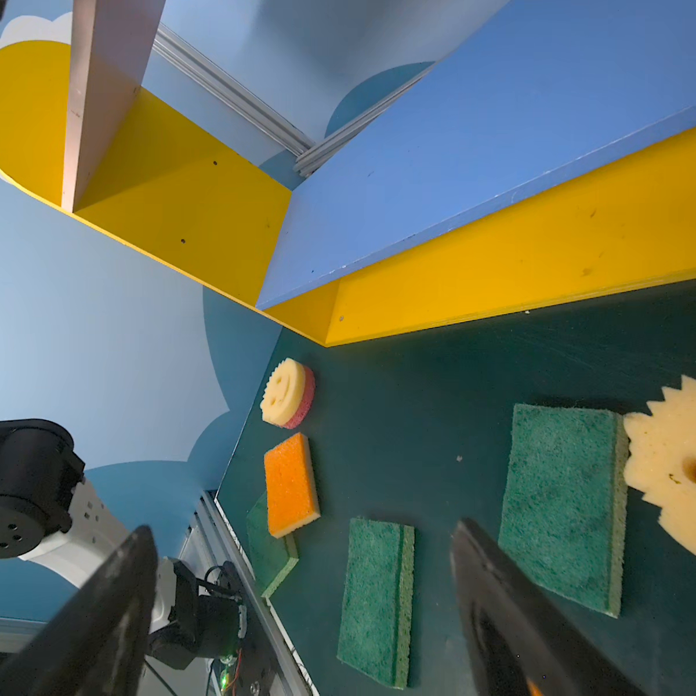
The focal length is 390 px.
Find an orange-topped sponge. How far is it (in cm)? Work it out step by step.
Position in the image: (290, 479)
Edge pixels: (281, 442), (295, 528)
Apparent size = √((295 − 281)² + (528 − 442)²) = 87 px
Physical size ≈ 11.3 cm
Depth = focal length × physical size / apparent size = 390 × 11.3 / 87 = 50.7 cm
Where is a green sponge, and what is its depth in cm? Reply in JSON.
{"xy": [561, 537], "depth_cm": 25.9}
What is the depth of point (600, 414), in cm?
26.8
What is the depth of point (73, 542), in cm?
35.0
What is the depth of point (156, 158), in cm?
52.5
